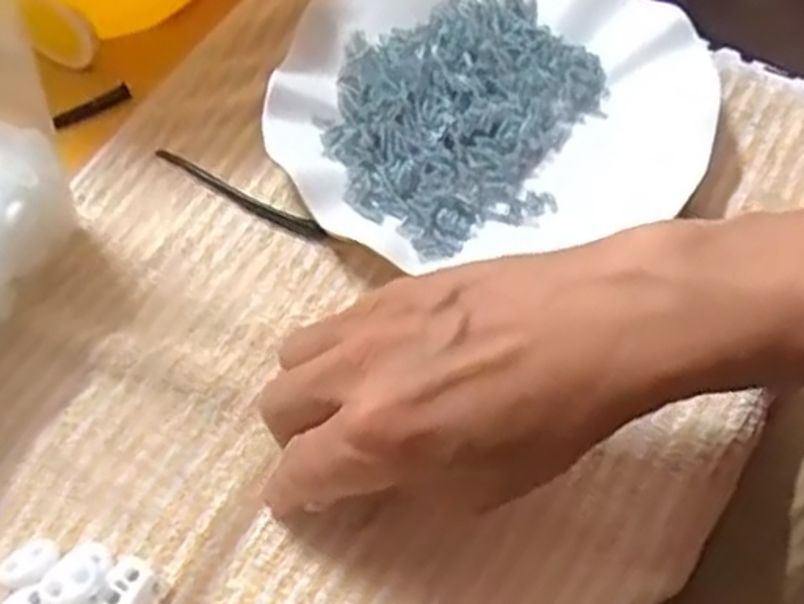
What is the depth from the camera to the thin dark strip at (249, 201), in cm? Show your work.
Edges: (157, 157), (326, 239)
Physical span across the line of sight ~ 8.2 cm
Span in the image = sqrt((326 - 157)**2 + (239 - 157)**2) = 188 px
Focal length ~ 940 px
Distance from the camera = focal length * physical span / span in the image = 940 * 8.2 / 188 = 41.0 cm
